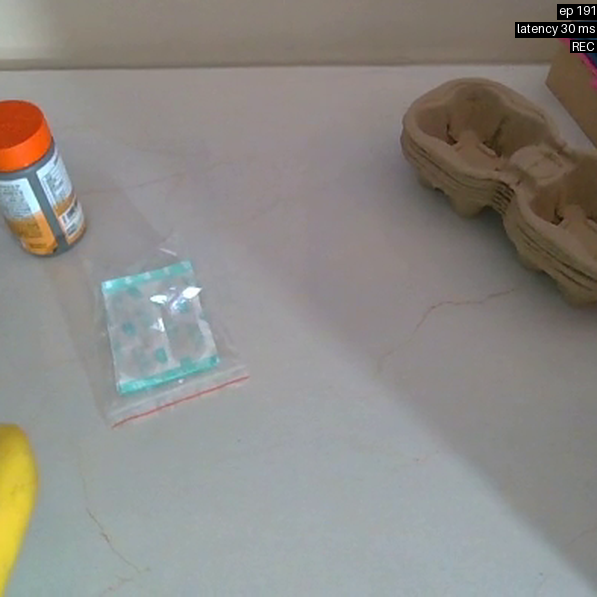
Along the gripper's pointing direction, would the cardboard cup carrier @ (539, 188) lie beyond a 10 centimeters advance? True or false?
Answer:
True
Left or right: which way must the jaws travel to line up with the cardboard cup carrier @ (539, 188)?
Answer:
Right
